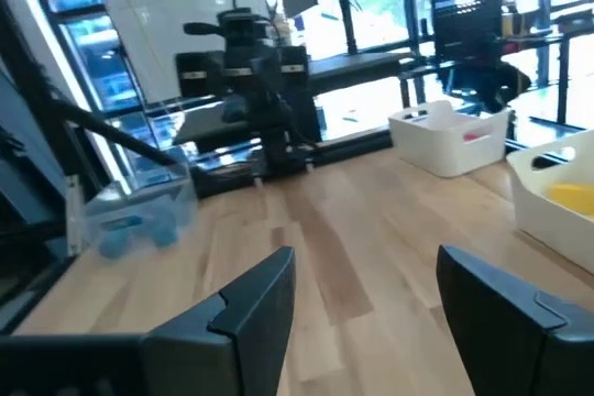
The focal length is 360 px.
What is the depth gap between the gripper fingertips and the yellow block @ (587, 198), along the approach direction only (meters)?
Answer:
0.269 m
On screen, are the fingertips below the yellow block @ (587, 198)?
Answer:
yes
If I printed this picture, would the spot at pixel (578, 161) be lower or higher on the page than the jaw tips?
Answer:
higher
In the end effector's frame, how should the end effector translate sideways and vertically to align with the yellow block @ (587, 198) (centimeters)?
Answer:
right 26.4 cm; down 8.1 cm
